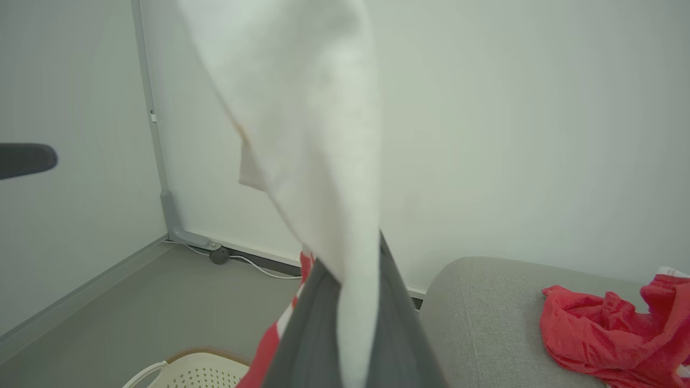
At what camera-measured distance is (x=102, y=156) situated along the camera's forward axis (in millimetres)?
624

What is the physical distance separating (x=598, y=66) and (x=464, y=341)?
1.672ft

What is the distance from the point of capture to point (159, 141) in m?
0.763

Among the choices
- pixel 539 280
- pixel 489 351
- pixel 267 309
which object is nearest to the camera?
pixel 489 351

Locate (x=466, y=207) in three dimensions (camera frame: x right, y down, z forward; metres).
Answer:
(0.279, 0.034, 0.607)

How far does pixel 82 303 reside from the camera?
0.630 m

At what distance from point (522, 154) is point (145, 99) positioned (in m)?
0.928

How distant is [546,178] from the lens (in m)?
0.538

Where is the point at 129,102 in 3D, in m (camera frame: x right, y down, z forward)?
(-0.547, -0.231, 0.663)

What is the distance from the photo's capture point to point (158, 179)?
2.550 ft

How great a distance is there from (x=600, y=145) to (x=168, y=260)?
3.680 feet

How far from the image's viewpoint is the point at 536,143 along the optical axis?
0.517 m

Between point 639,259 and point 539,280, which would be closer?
point 539,280

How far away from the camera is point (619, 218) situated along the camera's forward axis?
52.2 cm

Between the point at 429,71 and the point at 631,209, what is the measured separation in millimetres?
490

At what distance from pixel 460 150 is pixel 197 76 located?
2.184 ft

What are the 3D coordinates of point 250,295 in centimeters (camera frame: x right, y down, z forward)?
(-25.6, 28.0, 72.5)

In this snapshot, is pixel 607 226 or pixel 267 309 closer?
pixel 607 226

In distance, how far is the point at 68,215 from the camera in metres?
0.569

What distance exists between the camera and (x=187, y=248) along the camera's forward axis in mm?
880

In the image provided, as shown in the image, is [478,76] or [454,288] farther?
[478,76]

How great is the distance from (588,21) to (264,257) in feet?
2.969

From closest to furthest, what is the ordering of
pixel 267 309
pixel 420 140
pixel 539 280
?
pixel 539 280, pixel 420 140, pixel 267 309
